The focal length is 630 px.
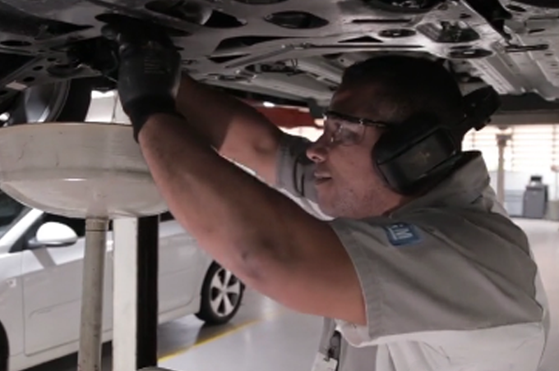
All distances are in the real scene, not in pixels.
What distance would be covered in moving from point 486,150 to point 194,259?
10.4 meters

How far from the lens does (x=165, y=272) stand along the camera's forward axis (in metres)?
3.87

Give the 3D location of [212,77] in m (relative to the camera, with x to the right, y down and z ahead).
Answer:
(-0.17, -0.27, 1.58)

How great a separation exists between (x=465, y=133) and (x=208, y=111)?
0.57 m

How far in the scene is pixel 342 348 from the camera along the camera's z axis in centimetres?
127

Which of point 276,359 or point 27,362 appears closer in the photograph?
point 27,362

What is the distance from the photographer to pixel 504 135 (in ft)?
36.5

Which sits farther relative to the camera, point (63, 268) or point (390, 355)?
point (63, 268)

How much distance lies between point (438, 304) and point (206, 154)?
1.30 ft

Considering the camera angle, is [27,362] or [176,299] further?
[176,299]

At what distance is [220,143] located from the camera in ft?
5.13

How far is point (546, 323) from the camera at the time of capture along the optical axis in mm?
1210

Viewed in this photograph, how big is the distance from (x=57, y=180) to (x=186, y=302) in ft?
10.4

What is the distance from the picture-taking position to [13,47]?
1117 mm

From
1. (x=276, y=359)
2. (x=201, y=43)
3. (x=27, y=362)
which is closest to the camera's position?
(x=201, y=43)

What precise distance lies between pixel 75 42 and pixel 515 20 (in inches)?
30.4

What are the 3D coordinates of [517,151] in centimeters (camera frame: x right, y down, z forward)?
(507, -73, 1347)

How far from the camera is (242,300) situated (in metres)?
5.19

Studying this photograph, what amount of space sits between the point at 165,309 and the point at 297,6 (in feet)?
10.5

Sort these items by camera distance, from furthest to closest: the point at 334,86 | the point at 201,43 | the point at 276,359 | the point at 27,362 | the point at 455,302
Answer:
the point at 276,359
the point at 27,362
the point at 334,86
the point at 201,43
the point at 455,302

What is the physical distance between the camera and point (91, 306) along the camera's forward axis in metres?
1.20

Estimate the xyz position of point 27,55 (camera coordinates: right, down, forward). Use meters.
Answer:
(-0.49, -0.25, 1.20)

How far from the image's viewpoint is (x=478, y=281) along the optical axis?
953 millimetres
